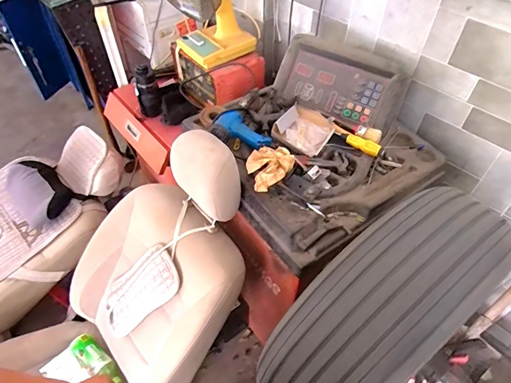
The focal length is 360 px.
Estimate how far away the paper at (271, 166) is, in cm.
87.7
